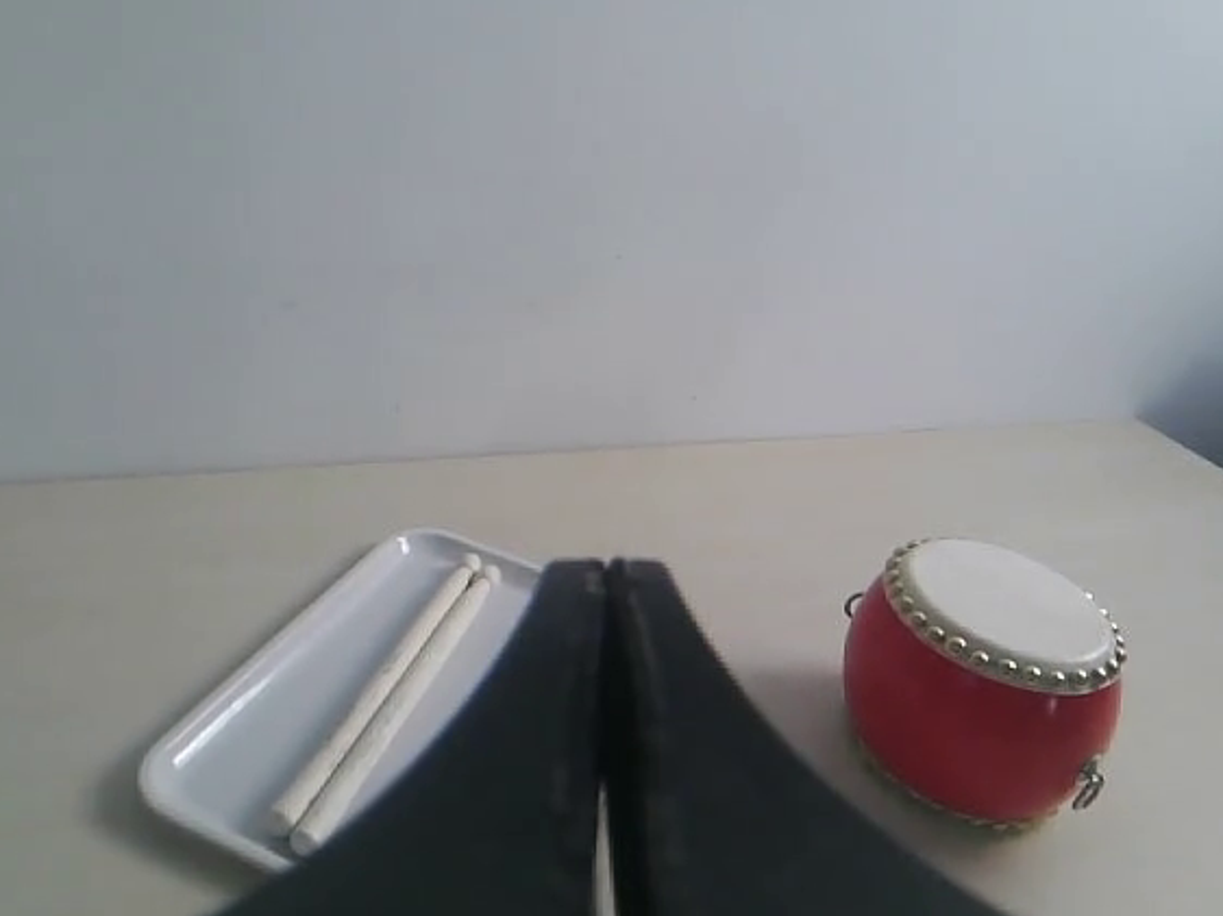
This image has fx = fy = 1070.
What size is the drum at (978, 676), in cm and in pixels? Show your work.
True size ≈ 14.6 cm
Opposite edges: (952, 812), (1004, 548)
Apparent size = √((1004 − 952)² + (812 − 548)²) = 269 px
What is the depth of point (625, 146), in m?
0.747
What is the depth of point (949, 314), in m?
0.950
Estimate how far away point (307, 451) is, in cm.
76.3
